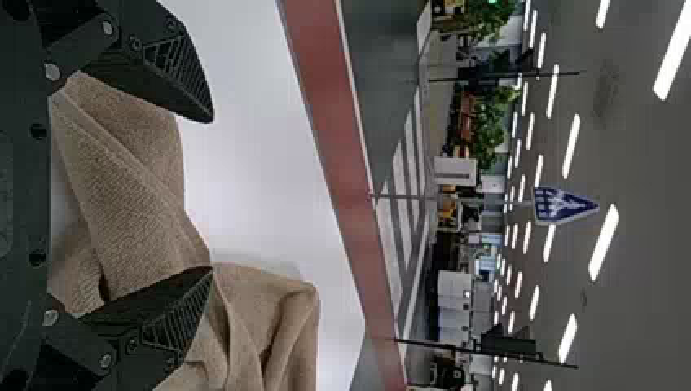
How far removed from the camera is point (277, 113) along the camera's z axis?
43.6cm

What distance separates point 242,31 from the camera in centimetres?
36.6

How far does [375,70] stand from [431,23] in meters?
4.832

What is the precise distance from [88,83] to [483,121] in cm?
1255.0

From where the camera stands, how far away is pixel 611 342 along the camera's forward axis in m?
4.139

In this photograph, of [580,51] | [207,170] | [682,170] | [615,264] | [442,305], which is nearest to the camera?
[207,170]

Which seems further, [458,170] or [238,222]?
[458,170]

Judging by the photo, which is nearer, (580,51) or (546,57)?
(580,51)

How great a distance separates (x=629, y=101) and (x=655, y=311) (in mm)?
2330

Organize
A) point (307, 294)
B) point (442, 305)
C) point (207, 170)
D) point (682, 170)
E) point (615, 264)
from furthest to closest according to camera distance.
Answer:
1. point (442, 305)
2. point (615, 264)
3. point (682, 170)
4. point (307, 294)
5. point (207, 170)

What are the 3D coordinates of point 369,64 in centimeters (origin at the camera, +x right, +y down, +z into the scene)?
(23.5, -129.9, 352.8)

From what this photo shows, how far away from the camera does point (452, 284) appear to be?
8.138 metres

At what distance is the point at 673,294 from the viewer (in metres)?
2.996

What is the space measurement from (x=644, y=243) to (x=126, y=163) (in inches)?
180.74

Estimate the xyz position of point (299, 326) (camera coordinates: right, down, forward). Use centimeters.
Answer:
(-5.7, 16.3, 43.2)

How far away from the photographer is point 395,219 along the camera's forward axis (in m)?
4.844

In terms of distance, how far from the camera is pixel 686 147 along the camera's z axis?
9.580 feet

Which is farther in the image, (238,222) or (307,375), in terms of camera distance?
(307,375)

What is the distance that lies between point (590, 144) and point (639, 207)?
1.971 metres

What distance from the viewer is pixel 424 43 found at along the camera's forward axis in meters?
6.719

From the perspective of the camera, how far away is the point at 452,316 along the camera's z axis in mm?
8140

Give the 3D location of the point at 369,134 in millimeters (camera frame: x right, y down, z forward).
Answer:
(239, -609, 3610)

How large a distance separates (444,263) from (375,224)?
233.69 inches
